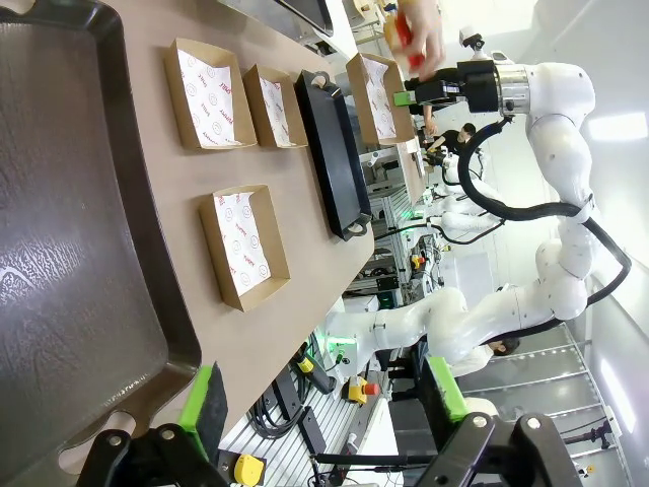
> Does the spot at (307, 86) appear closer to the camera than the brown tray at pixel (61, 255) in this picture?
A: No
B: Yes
A
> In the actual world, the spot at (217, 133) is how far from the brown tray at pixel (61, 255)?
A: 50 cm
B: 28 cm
B
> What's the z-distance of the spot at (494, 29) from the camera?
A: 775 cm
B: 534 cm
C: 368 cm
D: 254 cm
C
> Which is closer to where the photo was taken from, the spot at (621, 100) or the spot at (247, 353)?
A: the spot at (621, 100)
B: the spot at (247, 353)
B
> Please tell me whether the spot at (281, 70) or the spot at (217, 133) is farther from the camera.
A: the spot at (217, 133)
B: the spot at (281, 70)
B
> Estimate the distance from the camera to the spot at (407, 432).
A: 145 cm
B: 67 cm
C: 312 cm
C
